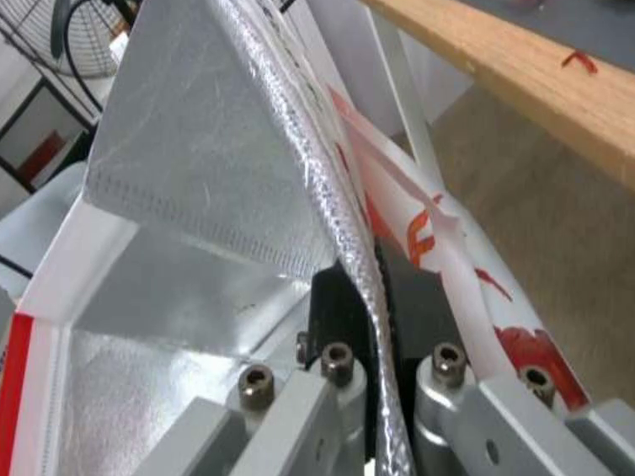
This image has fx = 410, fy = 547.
- point (203, 459) distance from lens (centimeters): 7
- point (213, 195) distance from lens (centimeters): 22
- point (276, 36) distance from lens (centimeters): 14
- point (262, 389) distance from lens (centimeters): 9
- point (602, 317) distance from lens (centimeters): 89
- point (514, 163) distance from lens (centimeters): 126
